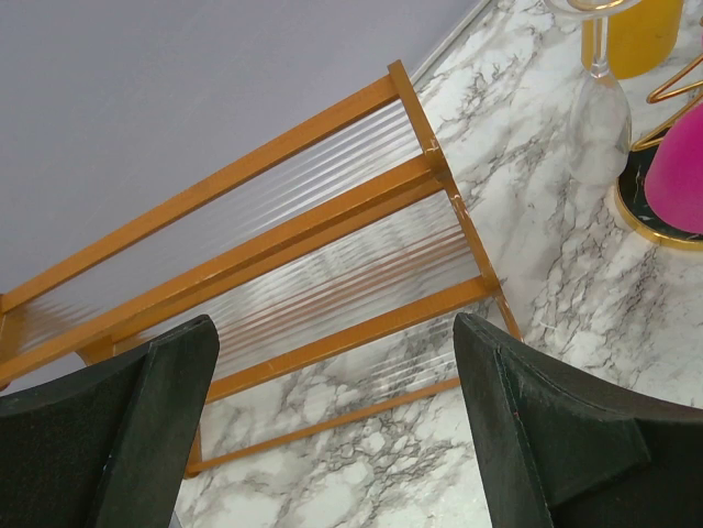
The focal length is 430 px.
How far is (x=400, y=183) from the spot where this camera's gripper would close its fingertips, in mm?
163

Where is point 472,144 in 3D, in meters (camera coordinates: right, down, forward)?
(0.171, -0.182, 0.627)

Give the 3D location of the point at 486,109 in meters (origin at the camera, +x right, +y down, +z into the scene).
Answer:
(0.195, -0.239, 0.640)

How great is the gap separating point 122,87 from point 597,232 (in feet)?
1.896

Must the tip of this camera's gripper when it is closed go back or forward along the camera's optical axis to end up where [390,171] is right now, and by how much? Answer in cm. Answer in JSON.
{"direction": "forward", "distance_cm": 14.8}

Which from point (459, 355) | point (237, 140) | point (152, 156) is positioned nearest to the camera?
point (459, 355)

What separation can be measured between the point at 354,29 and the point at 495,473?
0.658 meters

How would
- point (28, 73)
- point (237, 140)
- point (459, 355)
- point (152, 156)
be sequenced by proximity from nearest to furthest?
1. point (459, 355)
2. point (28, 73)
3. point (152, 156)
4. point (237, 140)

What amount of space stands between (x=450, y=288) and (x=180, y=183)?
41.7 cm

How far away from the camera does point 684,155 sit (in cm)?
29.2

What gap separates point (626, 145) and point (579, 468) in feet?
1.399

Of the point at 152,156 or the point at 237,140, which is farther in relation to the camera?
the point at 237,140

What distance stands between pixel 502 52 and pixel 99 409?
2.448 ft

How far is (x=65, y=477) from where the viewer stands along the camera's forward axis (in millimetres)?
70

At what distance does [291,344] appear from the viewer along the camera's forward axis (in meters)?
0.630

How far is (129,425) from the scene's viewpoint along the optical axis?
0.294 feet

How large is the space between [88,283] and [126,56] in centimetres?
25.5

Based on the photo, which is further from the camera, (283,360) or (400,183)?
(283,360)

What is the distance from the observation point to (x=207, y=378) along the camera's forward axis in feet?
0.450

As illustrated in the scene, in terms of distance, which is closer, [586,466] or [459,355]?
[586,466]

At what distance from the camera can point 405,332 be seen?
561 millimetres

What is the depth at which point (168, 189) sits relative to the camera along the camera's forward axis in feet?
1.952

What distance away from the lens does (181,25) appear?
49.2 cm

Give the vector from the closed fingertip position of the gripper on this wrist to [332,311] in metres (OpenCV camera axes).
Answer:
(-0.026, 0.042, 0.475)

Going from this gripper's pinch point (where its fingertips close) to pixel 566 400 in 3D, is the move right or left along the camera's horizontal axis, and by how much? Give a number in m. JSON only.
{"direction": "right", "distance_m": 0.044}

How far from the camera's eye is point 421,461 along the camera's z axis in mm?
494

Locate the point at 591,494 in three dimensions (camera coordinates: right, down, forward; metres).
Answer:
(0.037, 0.035, 0.066)
